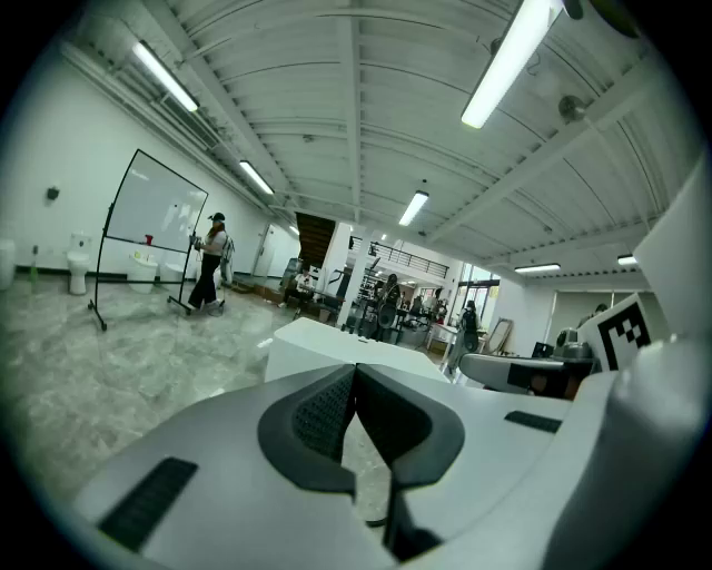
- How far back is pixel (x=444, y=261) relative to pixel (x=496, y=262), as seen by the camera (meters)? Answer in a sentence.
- The distance from the camera to pixel (x=444, y=261) exceeds that to pixel (x=496, y=262) by 2.50 m.
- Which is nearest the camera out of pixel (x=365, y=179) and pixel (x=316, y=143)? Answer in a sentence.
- Of pixel (x=365, y=179) and pixel (x=316, y=143), nearest the camera position is pixel (x=316, y=143).
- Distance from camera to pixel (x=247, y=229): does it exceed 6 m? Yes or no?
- No.
